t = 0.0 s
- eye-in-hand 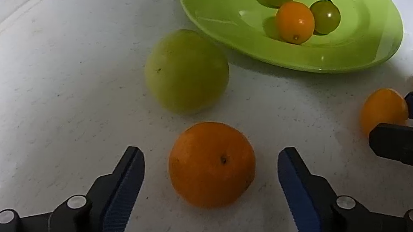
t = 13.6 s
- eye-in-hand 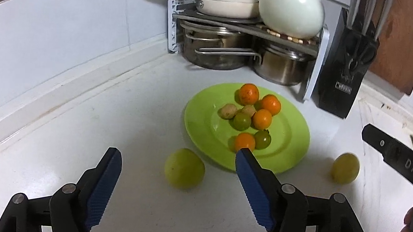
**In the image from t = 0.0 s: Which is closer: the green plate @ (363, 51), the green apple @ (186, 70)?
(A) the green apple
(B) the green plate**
(A) the green apple

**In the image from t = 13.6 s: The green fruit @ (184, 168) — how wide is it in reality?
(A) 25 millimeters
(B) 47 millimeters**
(B) 47 millimeters

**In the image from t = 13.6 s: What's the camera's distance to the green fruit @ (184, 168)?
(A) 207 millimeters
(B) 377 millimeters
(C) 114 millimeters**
(A) 207 millimeters

